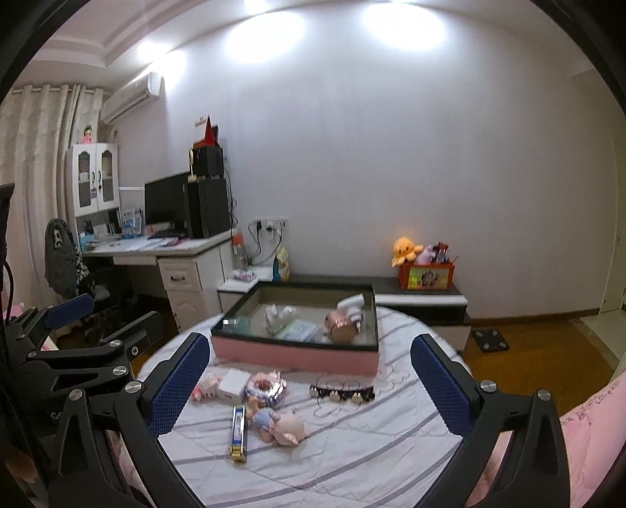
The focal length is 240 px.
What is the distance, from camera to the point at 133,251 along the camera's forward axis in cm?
124.0

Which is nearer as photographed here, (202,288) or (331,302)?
(331,302)

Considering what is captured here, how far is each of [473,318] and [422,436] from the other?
5.494 feet

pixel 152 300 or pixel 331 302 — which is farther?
pixel 152 300

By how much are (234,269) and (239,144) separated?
2.797 ft

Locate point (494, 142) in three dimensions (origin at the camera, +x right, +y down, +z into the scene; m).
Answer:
(1.230, -0.830, 1.065)

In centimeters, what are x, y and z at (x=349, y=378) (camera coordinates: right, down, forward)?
(6.2, 16.5, 33.0)

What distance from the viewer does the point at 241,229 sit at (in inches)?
63.68

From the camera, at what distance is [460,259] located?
1.369 metres

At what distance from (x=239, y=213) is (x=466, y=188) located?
1.523m

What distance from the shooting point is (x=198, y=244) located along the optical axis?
121.6cm

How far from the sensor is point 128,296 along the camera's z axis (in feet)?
5.107

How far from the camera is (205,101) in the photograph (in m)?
1.379

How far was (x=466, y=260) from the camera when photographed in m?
1.359

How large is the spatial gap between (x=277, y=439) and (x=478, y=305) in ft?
5.781

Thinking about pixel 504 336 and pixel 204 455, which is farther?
pixel 504 336

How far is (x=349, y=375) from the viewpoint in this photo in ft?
1.101
